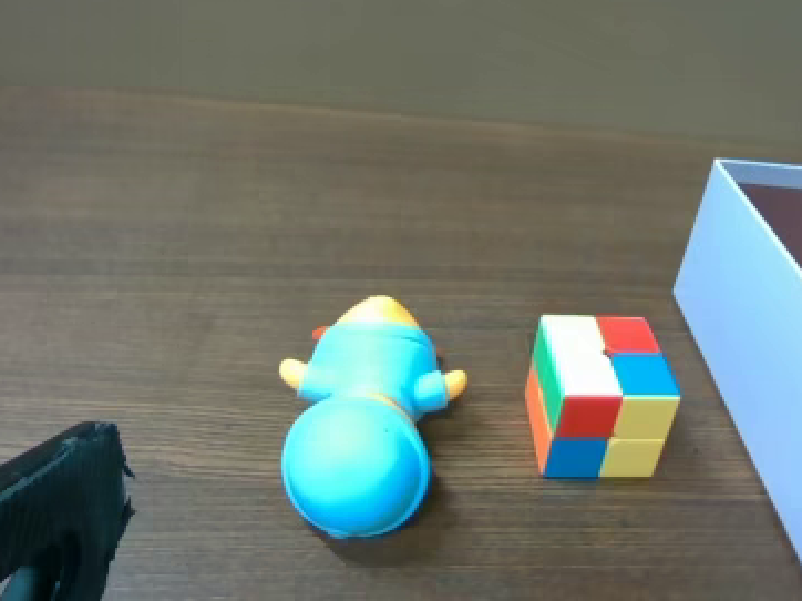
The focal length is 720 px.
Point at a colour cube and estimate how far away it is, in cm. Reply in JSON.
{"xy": [601, 391], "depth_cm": 28.1}
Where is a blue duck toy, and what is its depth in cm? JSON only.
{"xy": [355, 466], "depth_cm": 24.7}
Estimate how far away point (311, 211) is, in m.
0.468
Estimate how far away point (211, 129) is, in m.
0.555
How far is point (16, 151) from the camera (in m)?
0.491
